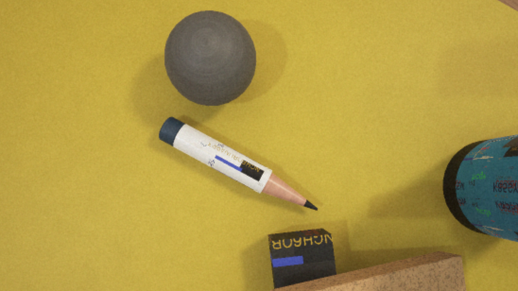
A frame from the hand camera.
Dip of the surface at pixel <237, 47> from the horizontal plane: 38 degrees
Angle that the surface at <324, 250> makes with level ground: 0 degrees
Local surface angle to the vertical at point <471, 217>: 1 degree
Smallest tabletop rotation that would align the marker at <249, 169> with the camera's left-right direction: 28 degrees
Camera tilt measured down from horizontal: 84 degrees
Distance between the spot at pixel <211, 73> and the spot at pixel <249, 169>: 6.6 centimetres
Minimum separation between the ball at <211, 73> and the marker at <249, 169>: 1.7 centimetres
